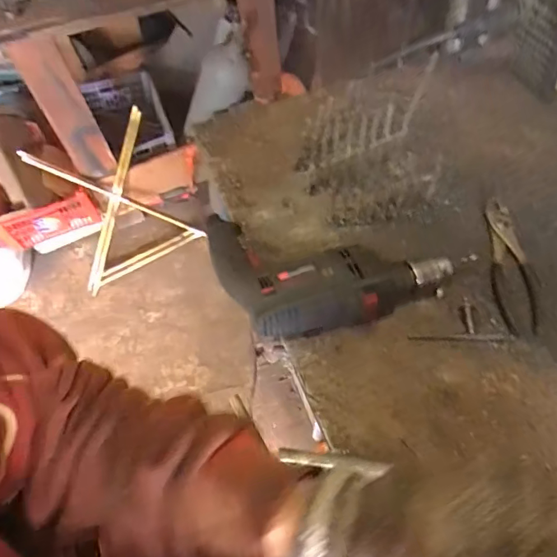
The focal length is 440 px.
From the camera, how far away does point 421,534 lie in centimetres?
16.2

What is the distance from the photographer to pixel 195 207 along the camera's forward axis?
1703mm

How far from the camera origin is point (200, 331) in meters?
1.47

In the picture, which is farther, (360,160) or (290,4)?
(290,4)

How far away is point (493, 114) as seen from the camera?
68.3cm

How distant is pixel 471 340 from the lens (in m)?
0.51

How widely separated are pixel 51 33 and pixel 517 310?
1.19 m

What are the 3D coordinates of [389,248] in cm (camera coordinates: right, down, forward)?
(14.6, -4.0, 58.5)

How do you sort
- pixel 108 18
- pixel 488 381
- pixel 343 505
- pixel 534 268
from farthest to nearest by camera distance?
pixel 108 18
pixel 534 268
pixel 488 381
pixel 343 505

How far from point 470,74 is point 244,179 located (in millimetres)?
398

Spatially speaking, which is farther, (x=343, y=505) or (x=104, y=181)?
(x=104, y=181)

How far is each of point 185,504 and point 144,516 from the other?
0.02 metres

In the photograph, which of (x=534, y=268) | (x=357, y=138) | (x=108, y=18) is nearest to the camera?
(x=534, y=268)

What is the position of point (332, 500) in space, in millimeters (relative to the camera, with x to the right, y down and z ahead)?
(25, 102, 204)

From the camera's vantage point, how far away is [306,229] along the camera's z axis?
60.0 cm

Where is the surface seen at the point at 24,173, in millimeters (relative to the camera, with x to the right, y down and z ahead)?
(-754, -312, 1313)

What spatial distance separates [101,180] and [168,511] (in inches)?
55.83

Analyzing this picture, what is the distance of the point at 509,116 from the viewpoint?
0.68 meters

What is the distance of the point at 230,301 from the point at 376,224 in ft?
3.12

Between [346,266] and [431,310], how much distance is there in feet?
0.41

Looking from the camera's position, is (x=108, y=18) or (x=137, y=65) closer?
(x=108, y=18)

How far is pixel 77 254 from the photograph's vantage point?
1.57 meters

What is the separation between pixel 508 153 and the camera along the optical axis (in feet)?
2.16
